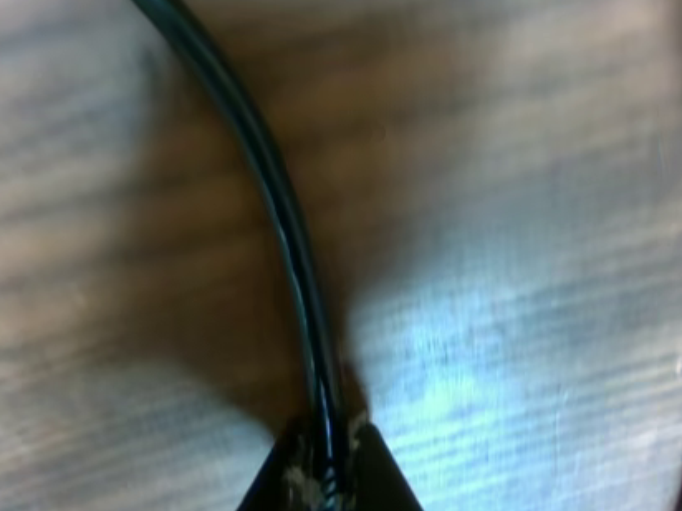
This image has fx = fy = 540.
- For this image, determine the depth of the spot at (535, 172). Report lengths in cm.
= 8
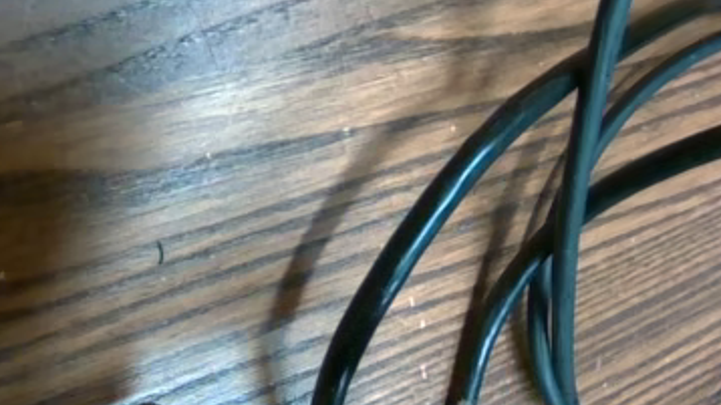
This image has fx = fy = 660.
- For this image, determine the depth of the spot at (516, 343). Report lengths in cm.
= 14
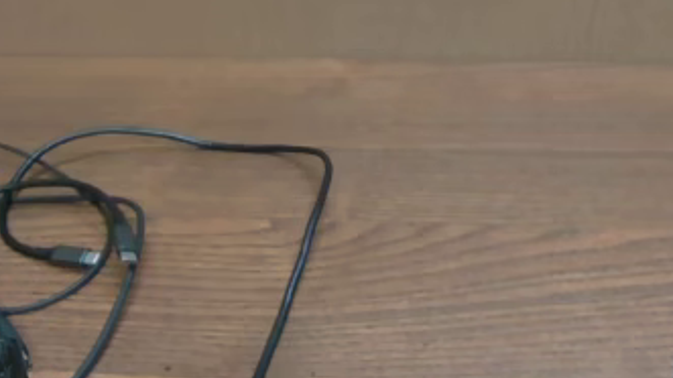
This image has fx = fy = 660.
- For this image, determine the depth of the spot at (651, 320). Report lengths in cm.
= 33
